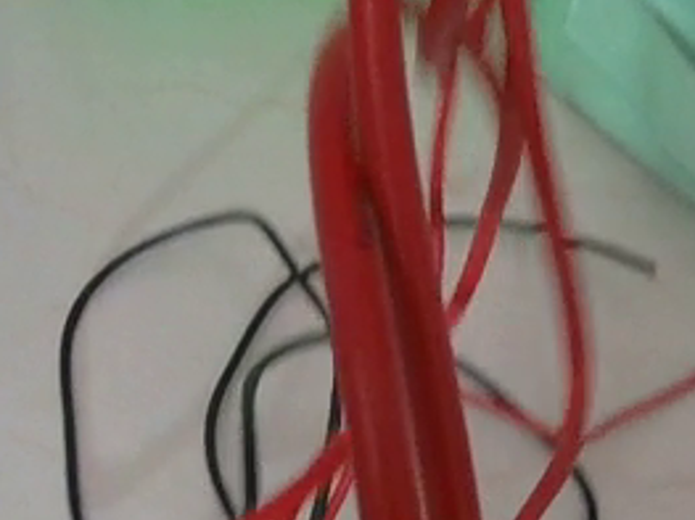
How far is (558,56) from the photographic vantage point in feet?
1.297

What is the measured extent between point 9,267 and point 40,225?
0.019 m

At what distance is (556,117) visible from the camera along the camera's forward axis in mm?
398

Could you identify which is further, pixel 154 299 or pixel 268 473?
pixel 154 299

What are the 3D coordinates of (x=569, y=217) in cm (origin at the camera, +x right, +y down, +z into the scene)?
(7.9, -1.5, 36.7)

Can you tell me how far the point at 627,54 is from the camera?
0.360 metres

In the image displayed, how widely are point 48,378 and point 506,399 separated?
13.6 cm

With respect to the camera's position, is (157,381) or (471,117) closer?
(157,381)

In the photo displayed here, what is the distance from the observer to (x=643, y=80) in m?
0.356

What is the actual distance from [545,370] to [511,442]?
2.9cm

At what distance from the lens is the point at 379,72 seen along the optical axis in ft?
0.201

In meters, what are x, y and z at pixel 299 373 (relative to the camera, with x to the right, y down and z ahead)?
(-0.014, 0.035, 0.317)

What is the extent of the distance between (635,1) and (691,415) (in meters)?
0.140

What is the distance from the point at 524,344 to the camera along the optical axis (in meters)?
0.331

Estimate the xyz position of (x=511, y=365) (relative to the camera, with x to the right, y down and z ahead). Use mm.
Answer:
(52, 34, 325)

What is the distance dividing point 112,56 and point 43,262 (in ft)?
0.321

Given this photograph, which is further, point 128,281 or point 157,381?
point 128,281

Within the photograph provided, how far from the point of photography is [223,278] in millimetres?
337

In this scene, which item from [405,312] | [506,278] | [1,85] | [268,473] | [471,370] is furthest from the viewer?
[1,85]

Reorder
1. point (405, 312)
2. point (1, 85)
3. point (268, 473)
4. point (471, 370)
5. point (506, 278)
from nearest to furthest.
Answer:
point (405, 312), point (268, 473), point (471, 370), point (506, 278), point (1, 85)

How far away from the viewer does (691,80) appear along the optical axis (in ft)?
1.097

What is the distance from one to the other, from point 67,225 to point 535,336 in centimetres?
15.6

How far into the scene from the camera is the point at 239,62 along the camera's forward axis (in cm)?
40.1
